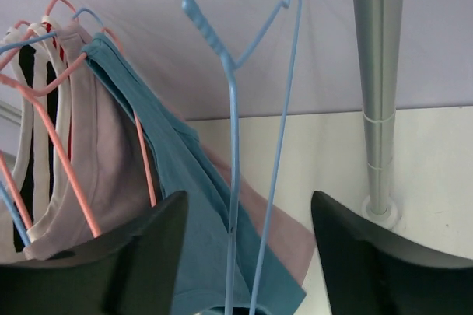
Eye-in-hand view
forward distance from the gripper tips along the approach axis to the blue garment at <183, 166> (millimeters) ... 161
the fabric at <106, 156> left-right relation to gripper ... left
fingertips to the fabric at <106, 156> along approach axis (millimeters) ... 123
